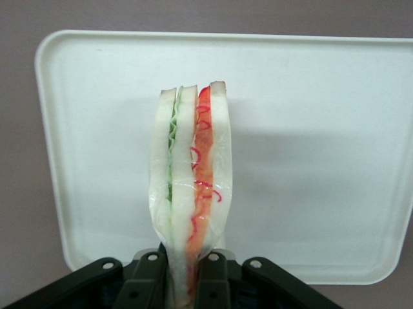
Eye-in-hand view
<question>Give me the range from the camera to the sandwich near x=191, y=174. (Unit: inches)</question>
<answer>The camera is 5.1 inches from the sandwich near x=191, y=174.</answer>
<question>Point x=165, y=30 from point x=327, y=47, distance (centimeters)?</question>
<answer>About 15.3 centimeters apart.</answer>
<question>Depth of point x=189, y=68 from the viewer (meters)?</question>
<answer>0.239 meters or so.</answer>
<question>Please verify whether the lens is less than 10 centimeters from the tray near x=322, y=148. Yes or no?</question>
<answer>No</answer>
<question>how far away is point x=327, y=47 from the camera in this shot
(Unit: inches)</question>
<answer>9.2 inches, roughly.</answer>
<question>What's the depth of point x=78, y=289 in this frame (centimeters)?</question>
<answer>9.5 centimeters, roughly.</answer>
